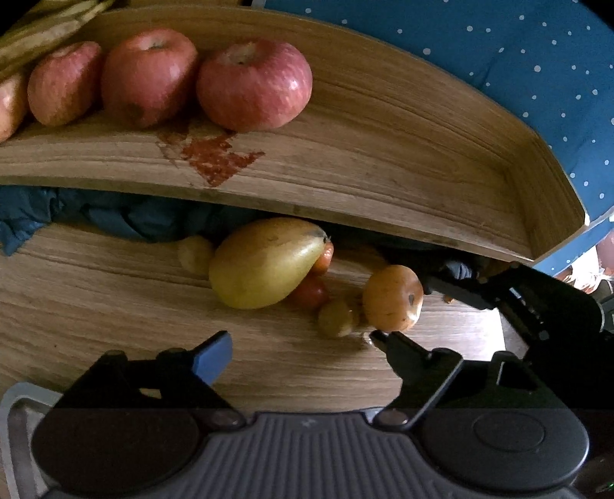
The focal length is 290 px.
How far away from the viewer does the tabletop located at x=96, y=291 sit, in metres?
0.156

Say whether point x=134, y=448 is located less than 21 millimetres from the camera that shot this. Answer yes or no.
No.

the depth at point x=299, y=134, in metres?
0.175

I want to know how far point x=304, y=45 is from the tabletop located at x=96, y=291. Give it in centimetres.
22.1

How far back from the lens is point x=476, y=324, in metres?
0.232

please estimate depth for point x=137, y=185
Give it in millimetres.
132

